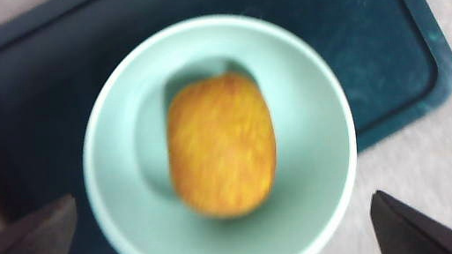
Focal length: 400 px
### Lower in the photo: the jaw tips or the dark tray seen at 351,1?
the jaw tips

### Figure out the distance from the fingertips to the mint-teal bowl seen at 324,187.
84 mm

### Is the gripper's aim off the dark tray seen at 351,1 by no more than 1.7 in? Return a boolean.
false

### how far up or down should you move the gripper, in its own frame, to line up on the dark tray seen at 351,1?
up: 47 mm

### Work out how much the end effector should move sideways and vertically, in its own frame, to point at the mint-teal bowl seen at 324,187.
right: 47 mm / down: 32 mm

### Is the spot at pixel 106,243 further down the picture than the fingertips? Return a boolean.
true

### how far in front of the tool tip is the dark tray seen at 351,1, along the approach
138 mm

